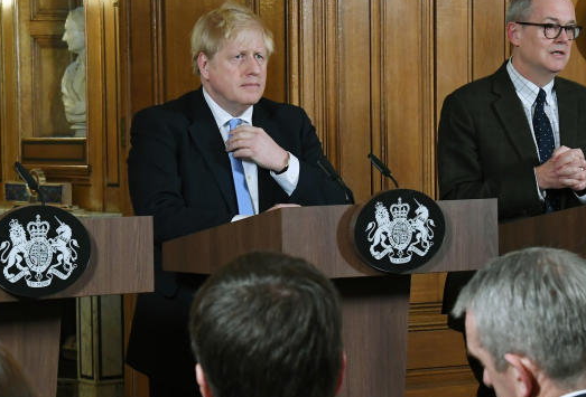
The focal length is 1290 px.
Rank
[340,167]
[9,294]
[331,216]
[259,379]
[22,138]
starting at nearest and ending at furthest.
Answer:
[259,379] → [9,294] → [331,216] → [340,167] → [22,138]

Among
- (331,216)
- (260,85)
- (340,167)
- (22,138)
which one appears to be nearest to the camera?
(331,216)

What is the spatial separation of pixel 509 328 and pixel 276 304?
1.62 ft

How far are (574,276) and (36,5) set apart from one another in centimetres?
675

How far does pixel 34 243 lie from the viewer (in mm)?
2443

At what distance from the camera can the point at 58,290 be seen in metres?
2.47

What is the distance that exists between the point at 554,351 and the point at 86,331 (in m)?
5.17

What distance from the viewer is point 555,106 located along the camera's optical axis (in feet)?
12.9

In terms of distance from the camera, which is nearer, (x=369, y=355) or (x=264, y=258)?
(x=264, y=258)

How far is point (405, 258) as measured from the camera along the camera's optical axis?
2896 mm

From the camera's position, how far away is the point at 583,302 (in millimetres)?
1902

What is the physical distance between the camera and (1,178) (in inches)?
329

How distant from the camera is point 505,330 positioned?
6.34ft

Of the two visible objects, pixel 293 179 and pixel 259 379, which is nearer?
pixel 259 379

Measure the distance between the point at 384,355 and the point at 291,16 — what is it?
1920 mm

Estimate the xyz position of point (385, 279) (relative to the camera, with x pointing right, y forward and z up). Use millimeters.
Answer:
(219, 3067, -190)

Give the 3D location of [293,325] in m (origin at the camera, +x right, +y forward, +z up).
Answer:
(0.00, 1.57, -0.16)

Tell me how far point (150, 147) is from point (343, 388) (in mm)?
850

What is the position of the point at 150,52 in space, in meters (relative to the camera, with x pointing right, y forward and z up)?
(-0.53, 4.77, 0.54)

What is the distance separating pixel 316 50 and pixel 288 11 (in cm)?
18

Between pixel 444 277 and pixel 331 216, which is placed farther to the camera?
pixel 444 277

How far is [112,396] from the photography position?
22.9ft

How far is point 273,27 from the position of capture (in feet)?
15.5
